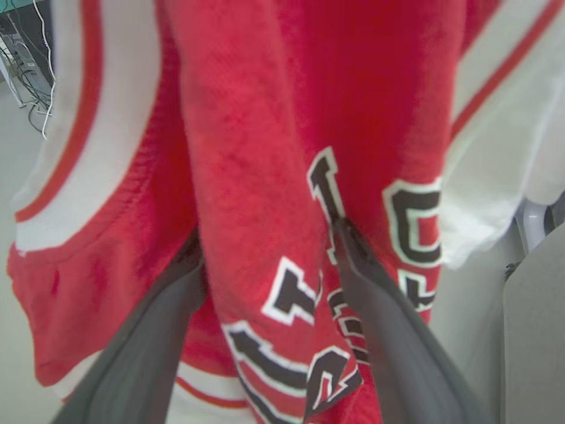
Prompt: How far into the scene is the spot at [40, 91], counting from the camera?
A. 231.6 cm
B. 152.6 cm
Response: B

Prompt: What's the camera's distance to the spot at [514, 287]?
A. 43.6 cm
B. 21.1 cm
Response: A

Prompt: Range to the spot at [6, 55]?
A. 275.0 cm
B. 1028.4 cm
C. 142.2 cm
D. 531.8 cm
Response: C

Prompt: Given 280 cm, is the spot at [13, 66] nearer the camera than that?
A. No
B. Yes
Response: B

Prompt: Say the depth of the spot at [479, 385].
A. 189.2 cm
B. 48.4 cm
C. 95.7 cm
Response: B

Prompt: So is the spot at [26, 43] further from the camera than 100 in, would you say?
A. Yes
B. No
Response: B

